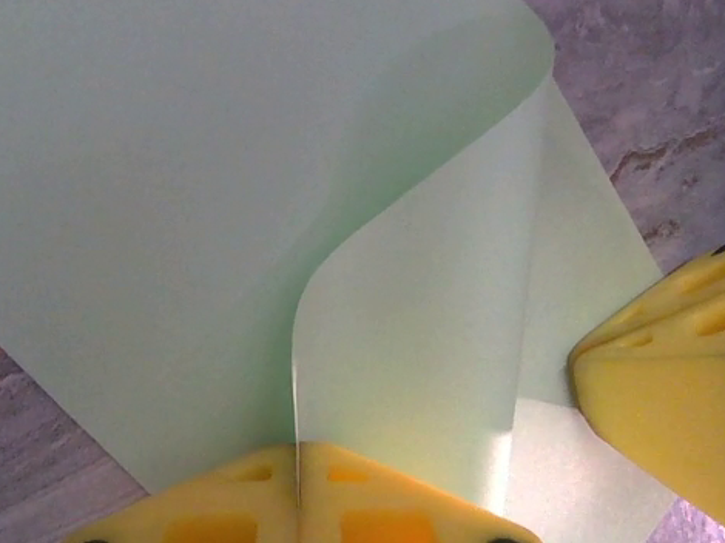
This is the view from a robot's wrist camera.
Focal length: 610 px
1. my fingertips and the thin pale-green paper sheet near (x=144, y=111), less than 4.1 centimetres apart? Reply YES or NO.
NO.
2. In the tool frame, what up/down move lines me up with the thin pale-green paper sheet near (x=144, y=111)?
Up: 5.2 centimetres.
